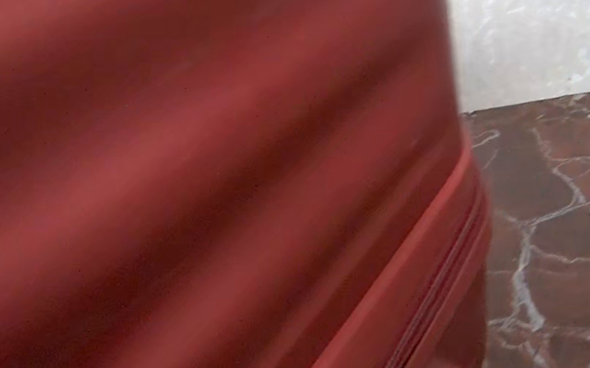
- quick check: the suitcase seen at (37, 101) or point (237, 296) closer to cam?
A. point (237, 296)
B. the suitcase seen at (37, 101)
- B
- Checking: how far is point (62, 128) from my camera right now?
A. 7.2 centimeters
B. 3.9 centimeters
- A
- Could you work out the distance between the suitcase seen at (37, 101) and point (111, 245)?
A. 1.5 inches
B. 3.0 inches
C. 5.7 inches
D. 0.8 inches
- D
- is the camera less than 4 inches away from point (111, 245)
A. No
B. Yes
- B
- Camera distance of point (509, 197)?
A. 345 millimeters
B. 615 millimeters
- A
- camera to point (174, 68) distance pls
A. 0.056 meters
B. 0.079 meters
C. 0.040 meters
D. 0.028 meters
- B
